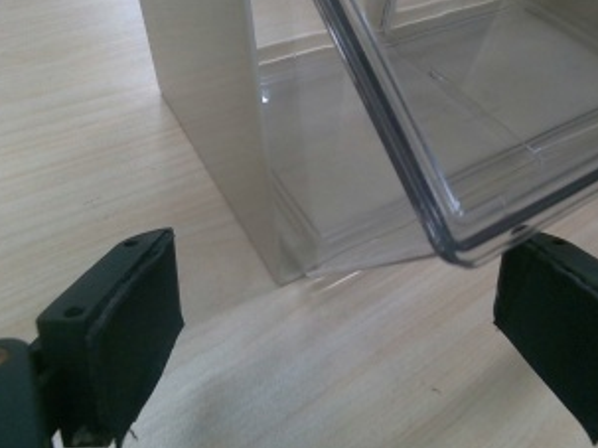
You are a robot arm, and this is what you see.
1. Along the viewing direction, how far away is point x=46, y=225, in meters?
about 0.16 m
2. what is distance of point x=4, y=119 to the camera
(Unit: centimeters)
about 20 cm
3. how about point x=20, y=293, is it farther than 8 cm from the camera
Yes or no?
yes
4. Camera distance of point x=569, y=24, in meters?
about 0.28 m
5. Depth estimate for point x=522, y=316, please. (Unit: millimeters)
about 86 mm
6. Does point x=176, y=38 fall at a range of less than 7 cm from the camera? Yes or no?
no
